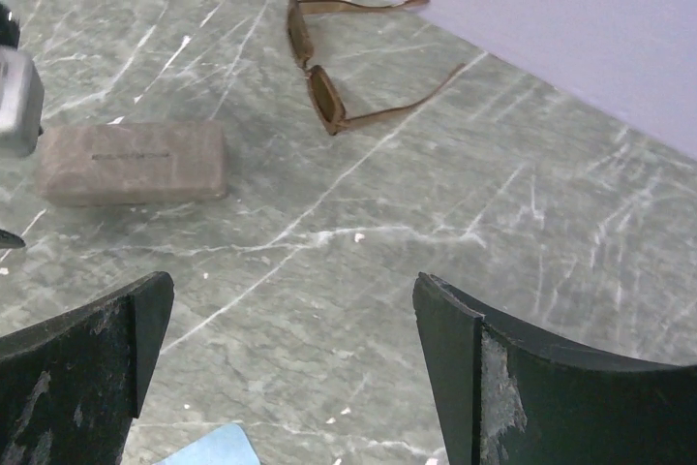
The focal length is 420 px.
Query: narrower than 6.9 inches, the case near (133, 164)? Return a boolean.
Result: true
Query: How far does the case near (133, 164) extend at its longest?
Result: 0.162 meters or so.
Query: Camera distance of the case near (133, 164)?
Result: Roughly 0.363 meters.
